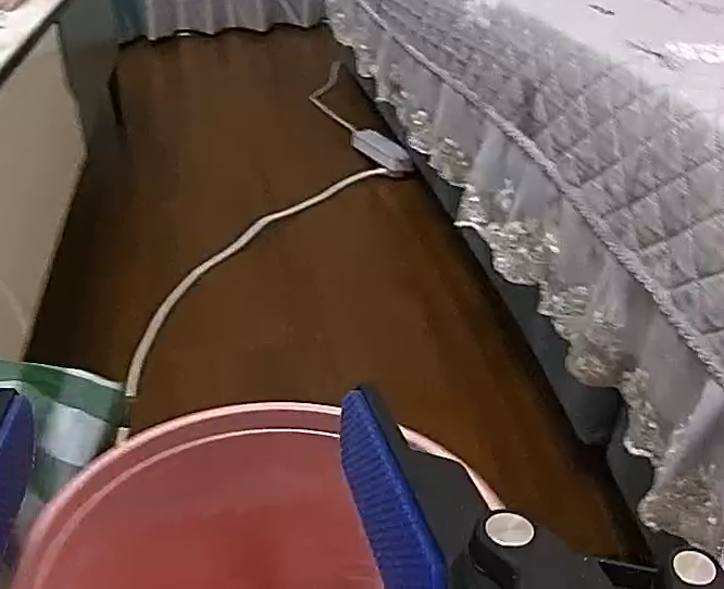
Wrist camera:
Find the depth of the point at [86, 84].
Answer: 95 cm from the camera.
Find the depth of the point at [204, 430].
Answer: 37 cm from the camera.
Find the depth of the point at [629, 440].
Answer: 54 cm from the camera.
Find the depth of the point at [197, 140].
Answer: 136 cm from the camera.
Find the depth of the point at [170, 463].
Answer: 37 cm from the camera.
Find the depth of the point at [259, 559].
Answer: 43 cm from the camera.
